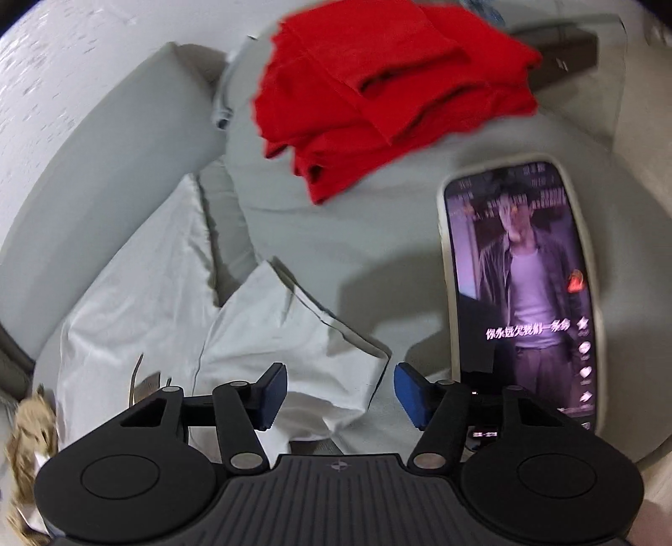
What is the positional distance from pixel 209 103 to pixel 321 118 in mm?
380

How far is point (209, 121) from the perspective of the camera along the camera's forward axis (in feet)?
1.465

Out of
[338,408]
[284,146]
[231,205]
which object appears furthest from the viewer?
[231,205]

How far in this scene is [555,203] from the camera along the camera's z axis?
0.413 feet

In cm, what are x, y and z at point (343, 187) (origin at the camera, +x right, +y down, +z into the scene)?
(0.3, -7.8, 21.8)

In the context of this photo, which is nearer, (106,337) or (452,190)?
(452,190)

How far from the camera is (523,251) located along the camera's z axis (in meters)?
0.134

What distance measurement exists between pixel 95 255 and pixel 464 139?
26.43 inches

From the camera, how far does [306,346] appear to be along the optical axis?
0.221 m

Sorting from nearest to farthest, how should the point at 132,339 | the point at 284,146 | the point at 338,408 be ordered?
the point at 338,408, the point at 284,146, the point at 132,339

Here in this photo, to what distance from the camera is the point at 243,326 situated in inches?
9.48

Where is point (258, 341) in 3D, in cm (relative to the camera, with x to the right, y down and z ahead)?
(-6.3, 3.6, 23.5)

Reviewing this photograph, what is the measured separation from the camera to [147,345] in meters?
0.303

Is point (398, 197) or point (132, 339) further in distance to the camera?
point (132, 339)

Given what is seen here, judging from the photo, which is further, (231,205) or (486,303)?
(231,205)

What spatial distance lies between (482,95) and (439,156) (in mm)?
54

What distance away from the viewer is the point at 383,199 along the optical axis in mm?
201

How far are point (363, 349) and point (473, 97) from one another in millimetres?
181

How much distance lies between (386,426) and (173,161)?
1.768 ft

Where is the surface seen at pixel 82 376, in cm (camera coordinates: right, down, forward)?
(-41.0, 13.1, 35.6)

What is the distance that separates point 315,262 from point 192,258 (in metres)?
0.191

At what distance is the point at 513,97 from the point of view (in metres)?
0.149

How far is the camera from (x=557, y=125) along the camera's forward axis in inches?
5.70
